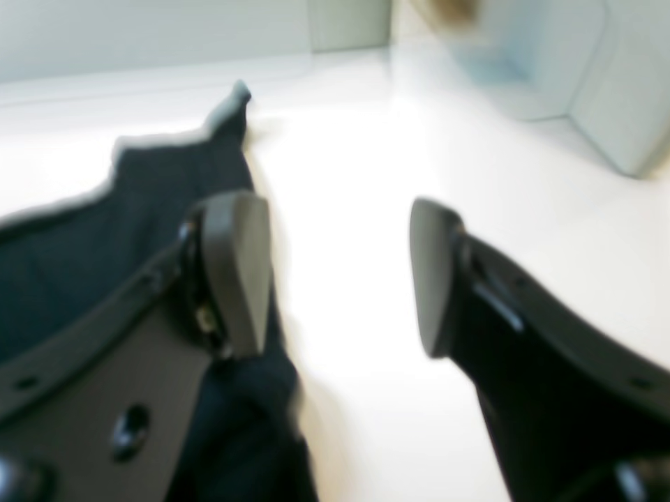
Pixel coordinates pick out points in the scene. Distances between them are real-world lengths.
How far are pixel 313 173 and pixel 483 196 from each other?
6.07 inches

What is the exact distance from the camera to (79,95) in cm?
47.3

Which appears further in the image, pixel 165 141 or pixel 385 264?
pixel 165 141

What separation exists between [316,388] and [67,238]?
0.800 feet

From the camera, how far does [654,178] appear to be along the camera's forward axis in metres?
0.340

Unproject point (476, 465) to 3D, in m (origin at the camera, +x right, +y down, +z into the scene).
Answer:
(0.072, 0.109, 0.193)

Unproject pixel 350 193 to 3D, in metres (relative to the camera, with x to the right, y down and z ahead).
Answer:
(0.014, -0.051, 0.341)

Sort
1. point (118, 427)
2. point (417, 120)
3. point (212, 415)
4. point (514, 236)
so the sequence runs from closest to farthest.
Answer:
point (118, 427), point (212, 415), point (514, 236), point (417, 120)

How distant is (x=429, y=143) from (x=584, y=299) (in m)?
0.206

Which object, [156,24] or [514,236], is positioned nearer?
[514,236]

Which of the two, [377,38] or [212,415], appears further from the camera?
[377,38]

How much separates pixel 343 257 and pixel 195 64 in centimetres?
35.6

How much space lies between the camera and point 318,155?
379 millimetres

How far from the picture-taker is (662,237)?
0.293m

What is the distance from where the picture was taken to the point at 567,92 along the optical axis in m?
0.389

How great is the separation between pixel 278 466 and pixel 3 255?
27.7 centimetres

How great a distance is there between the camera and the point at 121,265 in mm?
292

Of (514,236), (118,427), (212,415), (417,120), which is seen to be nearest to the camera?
(118,427)

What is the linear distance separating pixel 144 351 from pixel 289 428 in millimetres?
154

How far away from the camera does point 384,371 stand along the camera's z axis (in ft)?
0.751

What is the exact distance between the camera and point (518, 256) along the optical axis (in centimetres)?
28.5

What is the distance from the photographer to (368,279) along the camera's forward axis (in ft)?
0.903

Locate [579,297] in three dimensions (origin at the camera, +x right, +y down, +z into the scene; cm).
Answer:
(16.7, 3.2, 25.9)
